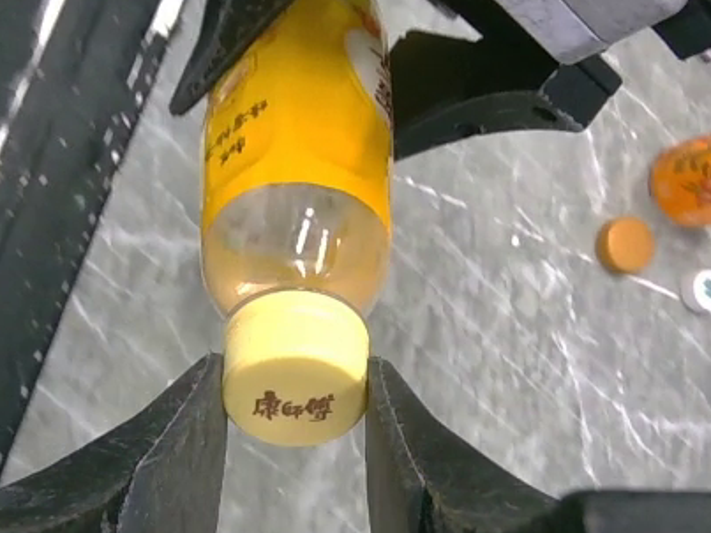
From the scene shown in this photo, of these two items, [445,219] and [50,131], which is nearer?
[50,131]

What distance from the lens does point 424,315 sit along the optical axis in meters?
0.45

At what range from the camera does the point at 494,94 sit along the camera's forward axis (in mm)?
199

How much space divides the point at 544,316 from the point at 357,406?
1.201 feet

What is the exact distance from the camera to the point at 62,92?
15.41 inches

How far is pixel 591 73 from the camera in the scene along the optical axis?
187 mm

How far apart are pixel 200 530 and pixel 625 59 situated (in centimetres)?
50.1

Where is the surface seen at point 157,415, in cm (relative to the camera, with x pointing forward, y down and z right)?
(10.8, 2.4, -3.1)

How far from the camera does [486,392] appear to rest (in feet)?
1.50

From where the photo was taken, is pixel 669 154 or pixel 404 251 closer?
pixel 404 251

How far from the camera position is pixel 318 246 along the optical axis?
152 millimetres

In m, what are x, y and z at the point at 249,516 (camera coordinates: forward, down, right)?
(0.403, 0.148, -0.063)

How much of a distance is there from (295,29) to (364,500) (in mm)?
310

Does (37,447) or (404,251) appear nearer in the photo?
(37,447)

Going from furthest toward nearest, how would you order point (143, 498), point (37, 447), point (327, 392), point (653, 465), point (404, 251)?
point (653, 465) → point (404, 251) → point (37, 447) → point (327, 392) → point (143, 498)

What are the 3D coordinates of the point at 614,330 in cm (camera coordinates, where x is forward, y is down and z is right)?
(49.4, 4.5, 18.1)

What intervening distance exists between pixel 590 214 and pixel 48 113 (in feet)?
1.18

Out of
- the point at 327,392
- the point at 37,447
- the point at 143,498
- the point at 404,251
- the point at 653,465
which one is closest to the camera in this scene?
the point at 143,498

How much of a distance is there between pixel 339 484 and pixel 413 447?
1.130 ft

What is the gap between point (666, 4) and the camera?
12.0cm

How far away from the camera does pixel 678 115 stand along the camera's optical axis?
0.53m

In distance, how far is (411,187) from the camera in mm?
456

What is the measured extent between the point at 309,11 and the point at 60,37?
0.25 metres
